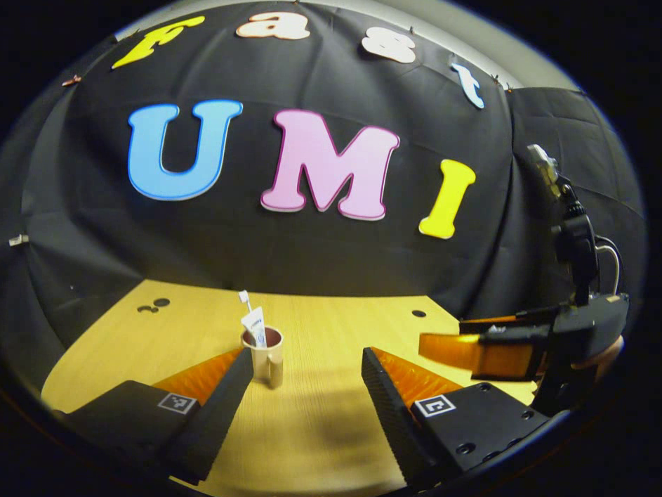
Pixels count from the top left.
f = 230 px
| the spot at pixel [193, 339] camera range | 0.403 meters |
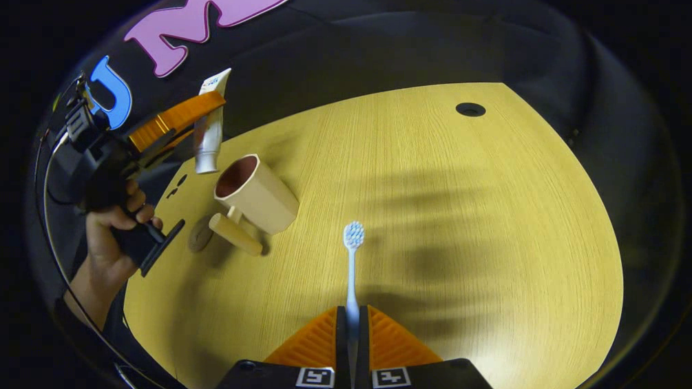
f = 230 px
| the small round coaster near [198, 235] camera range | 0.377 meters |
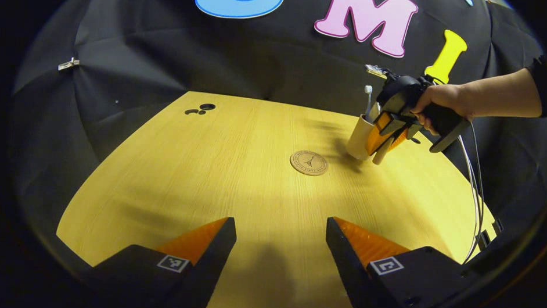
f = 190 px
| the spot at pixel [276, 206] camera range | 0.302 meters |
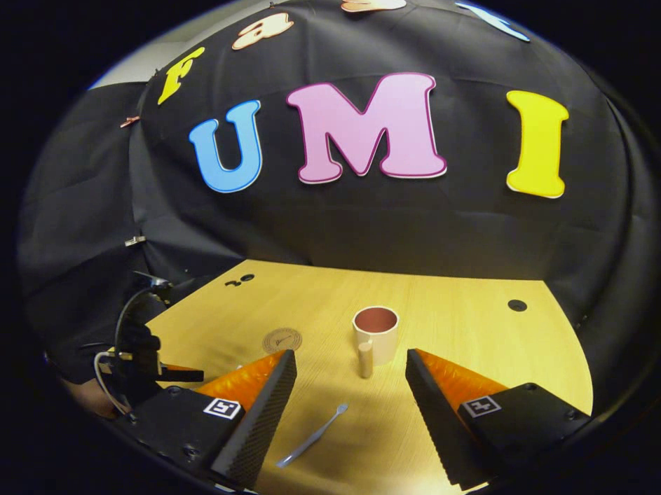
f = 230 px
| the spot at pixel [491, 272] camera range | 0.503 meters |
